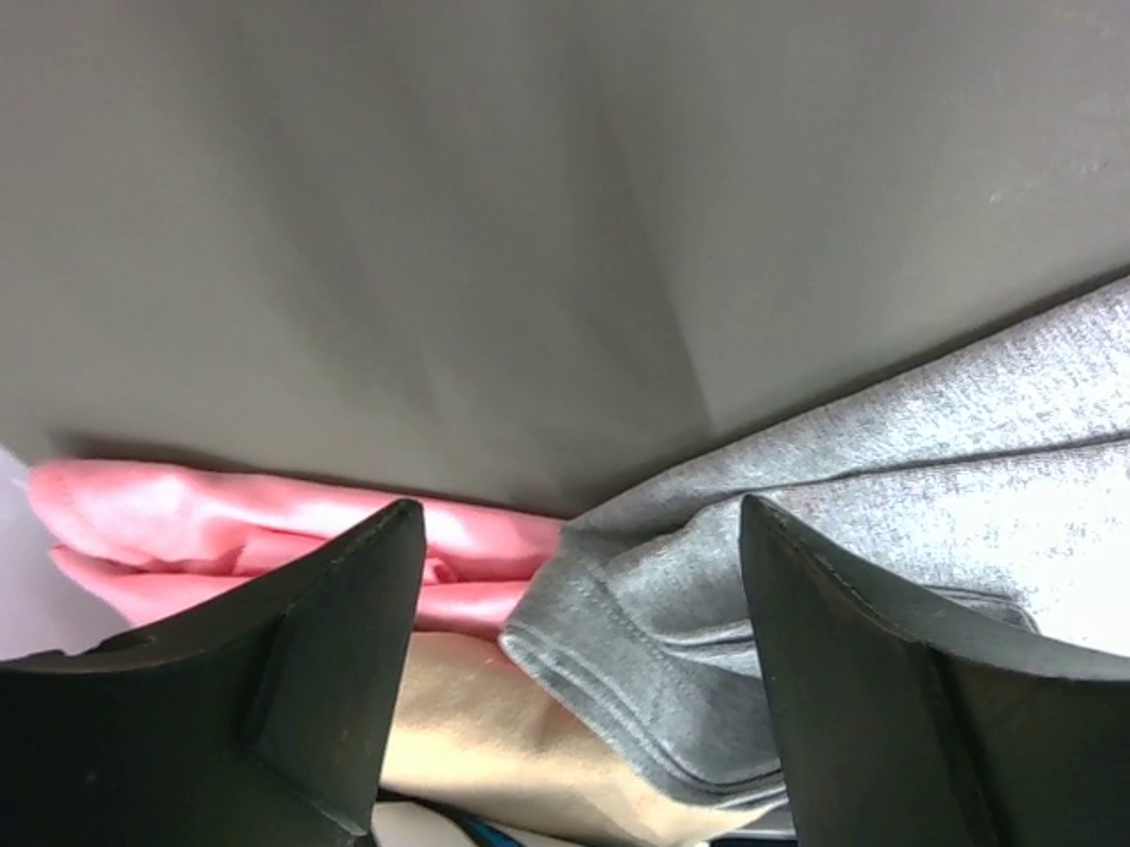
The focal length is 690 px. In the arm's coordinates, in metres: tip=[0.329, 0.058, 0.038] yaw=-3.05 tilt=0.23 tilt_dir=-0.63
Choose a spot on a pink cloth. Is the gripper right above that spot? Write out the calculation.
Pink cloth: at (159, 539)
Where the gripper would land: (596, 438)
Error right in the image ≈ -0.130 m
Error up in the image ≈ -0.046 m
Image right, in the arm's axes = (cos(yaw), sin(yaw)) = (cos(-3.05), sin(-3.05)) = (-0.996, -0.091)
Image up, in the arm's axes = (-sin(yaw), cos(yaw)) = (0.091, -0.996)
Move = error right · image right + error up · image up = -0.130 · (-0.996, -0.091) + (-0.046) · (0.091, -0.996) = (0.125, 0.058) m
Target = tip + move = (0.329, 0.058) + (0.125, 0.058) = (0.454, 0.116) m
Length of the move = √(0.125² + 0.058²) = 0.138 m
Lined up (within 0.02 m)? 0.138 ≥ 0.02, so no
